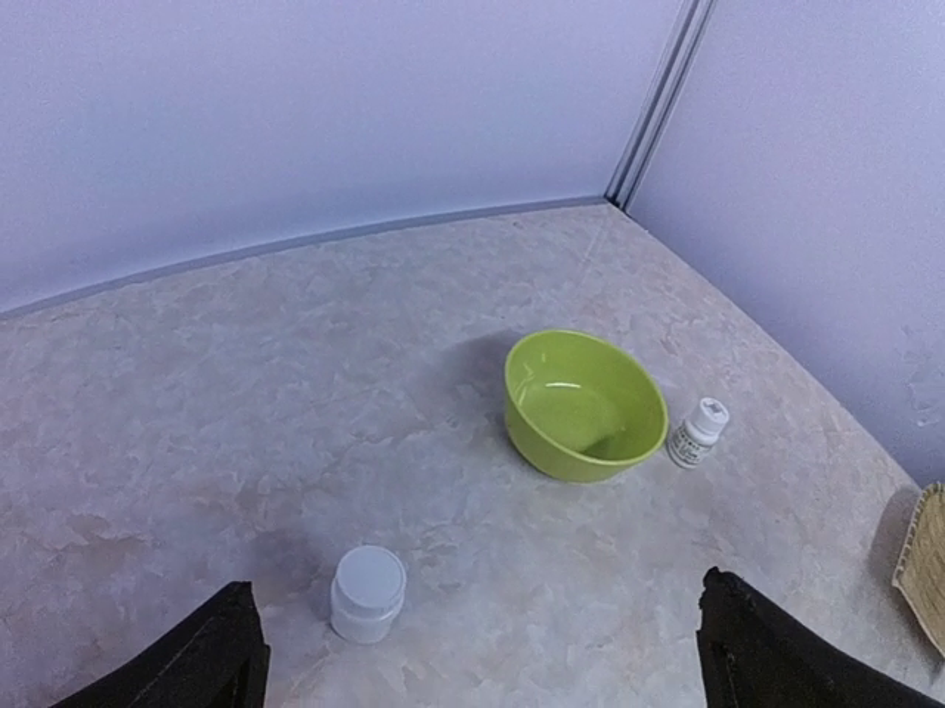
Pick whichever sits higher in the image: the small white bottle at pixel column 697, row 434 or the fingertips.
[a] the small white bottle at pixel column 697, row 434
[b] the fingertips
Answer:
a
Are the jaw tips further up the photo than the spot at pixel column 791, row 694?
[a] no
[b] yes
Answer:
b
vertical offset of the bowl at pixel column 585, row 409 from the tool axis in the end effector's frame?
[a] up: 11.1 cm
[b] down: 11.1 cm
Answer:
b
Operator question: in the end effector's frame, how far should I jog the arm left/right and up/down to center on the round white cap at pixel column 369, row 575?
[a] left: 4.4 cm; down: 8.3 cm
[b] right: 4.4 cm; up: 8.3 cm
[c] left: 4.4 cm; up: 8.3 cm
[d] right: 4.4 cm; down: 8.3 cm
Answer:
a
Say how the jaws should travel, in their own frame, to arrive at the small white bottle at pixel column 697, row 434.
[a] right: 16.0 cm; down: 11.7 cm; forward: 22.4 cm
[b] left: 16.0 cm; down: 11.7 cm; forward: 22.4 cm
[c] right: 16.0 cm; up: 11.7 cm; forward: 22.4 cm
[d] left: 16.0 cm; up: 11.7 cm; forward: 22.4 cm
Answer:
a
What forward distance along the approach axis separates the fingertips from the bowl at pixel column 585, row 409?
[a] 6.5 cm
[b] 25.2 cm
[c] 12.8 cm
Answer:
b
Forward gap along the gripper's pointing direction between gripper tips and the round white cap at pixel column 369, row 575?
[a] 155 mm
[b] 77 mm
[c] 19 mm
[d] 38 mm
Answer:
b
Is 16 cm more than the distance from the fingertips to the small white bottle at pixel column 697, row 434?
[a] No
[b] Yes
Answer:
a
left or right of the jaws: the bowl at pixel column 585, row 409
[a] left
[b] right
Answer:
b
